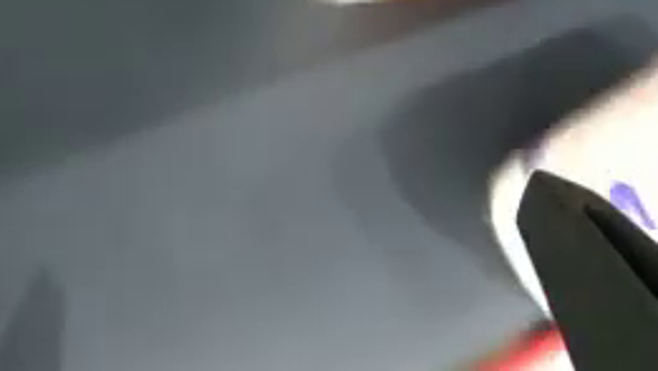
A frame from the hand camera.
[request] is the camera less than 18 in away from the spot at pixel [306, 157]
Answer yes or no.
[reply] yes
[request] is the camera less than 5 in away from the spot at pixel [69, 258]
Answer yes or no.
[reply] no
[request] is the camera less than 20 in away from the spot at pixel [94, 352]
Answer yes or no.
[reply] yes
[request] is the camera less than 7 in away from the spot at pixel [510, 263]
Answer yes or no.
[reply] no
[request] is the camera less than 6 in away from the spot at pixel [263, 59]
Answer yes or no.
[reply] no
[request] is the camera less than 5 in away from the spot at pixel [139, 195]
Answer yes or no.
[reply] no
